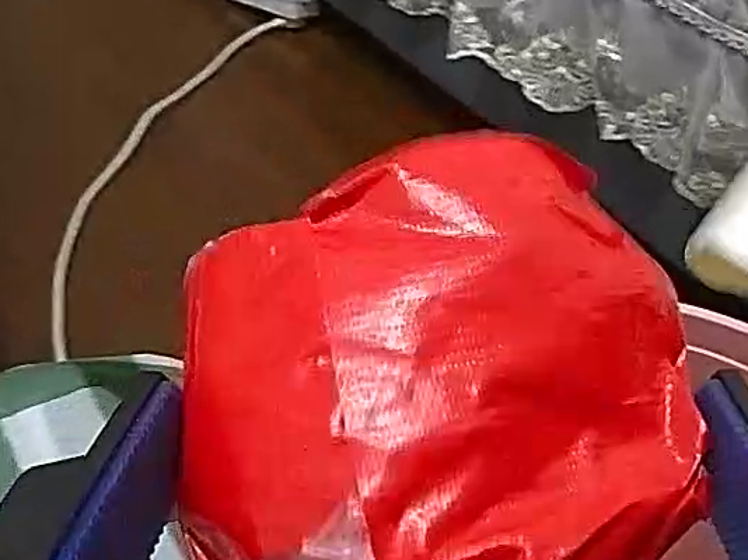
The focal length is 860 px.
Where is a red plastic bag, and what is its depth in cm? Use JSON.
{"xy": [439, 394], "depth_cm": 10.0}
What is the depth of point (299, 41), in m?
1.127
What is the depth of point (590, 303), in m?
0.111
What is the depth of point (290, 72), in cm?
106.2
